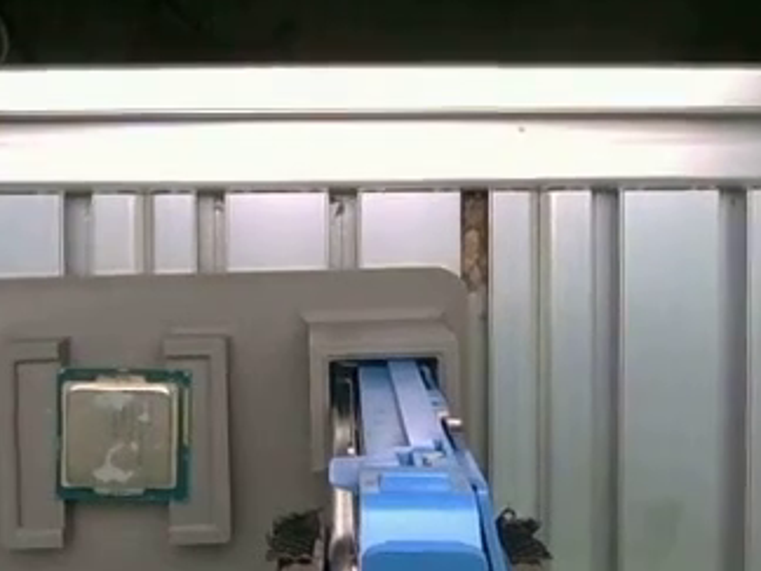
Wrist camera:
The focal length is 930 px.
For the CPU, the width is 3.7 centimeters.
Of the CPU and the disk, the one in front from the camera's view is the disk.
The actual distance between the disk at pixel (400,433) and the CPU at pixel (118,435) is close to 11.1 centimeters.
